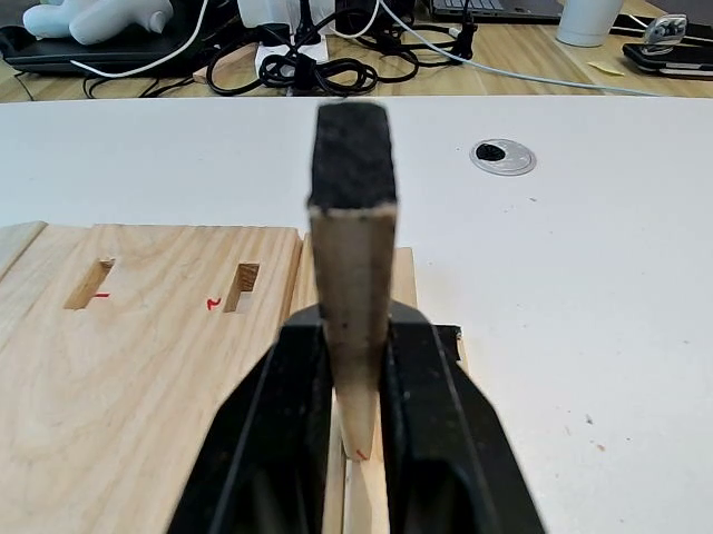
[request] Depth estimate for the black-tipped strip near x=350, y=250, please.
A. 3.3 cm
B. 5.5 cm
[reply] B. 5.5 cm
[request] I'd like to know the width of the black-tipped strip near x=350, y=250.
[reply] 1.4 cm.
